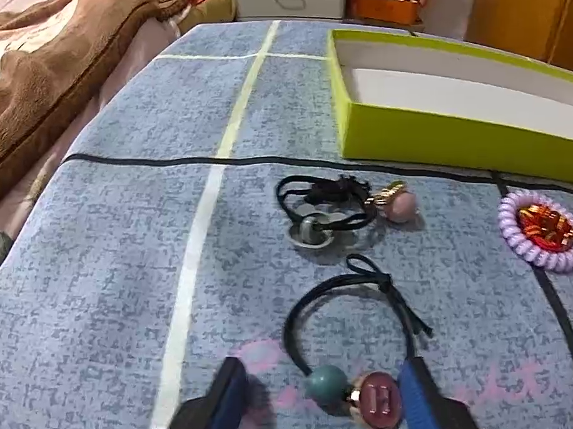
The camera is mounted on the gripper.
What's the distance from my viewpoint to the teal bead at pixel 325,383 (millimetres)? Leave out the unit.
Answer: 116
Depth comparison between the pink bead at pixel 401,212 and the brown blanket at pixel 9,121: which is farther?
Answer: brown blanket
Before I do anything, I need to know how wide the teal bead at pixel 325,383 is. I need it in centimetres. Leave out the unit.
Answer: 1.3
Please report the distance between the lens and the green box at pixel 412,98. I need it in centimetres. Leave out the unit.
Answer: 25.5
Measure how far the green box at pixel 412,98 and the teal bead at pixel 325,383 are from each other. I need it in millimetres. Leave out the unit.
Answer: 221
